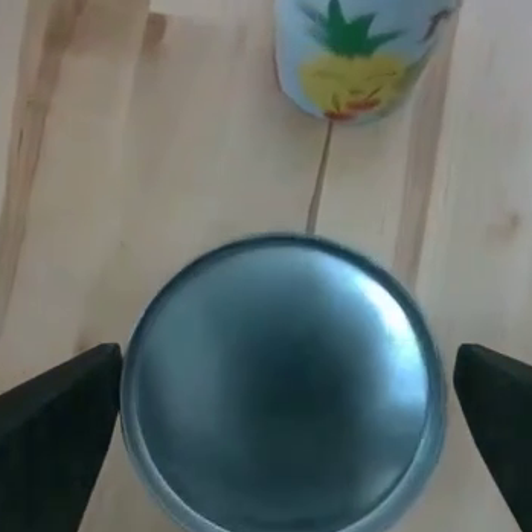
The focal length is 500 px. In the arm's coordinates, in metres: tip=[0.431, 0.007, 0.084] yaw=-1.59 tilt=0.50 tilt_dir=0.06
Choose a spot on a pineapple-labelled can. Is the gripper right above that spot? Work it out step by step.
Pineapple-labelled can: at (352, 54)
Going straight down, the gripper lands at: (292, 365)
Offset right in the image ≈ 0.021 m
Offset up in the image ≈ 0.092 m
Image right, in the arm's axes = (cos(yaw), sin(yaw)) = (cos(-1.59), sin(-1.59)) = (-0.019, -1.000)
Image up, in the arm's axes = (-sin(yaw), cos(yaw)) = (1.000, -0.019)
Move = offset right * image right + offset up * image up = 0.021 * (-0.019, -1.000) + 0.092 * (1.000, -0.019) = (0.092, -0.023) m
Target = tip + move = (0.431, 0.007) + (0.092, -0.023) = (0.523, -0.016) m
Distance to move = sqrt(0.092^2 + (-0.023)^2) = 0.095 m
Lined up (within 0.02 m)? 0.095 >= 0.02, so no
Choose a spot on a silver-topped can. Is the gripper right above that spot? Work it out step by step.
Silver-topped can: at (281, 412)
Going straight down, the gripper lands at: (292, 365)
Offset right in the image ≈ -0.003 m
Offset up in the image ≈ -0.010 m
Image right, in the arm's axes = (cos(yaw), sin(yaw)) = (cos(-1.59), sin(-1.59)) = (-0.019, -1.000)
Image up, in the arm's axes = (-sin(yaw), cos(yaw)) = (1.000, -0.019)
Move = offset right * image right + offset up * image up = -0.003 * (-0.019, -1.000) + (-0.010) * (1.000, -0.019) = (-0.010, 0.003) m
Target = tip + move = (0.431, 0.007) + (-0.010, 0.003) = (0.421, 0.010) m
Distance to move = sqrt((-0.010)^2 + 0.003^2) = 0.010 m
Lined up (within 0.02 m)? 0.010 < 0.02, so yes
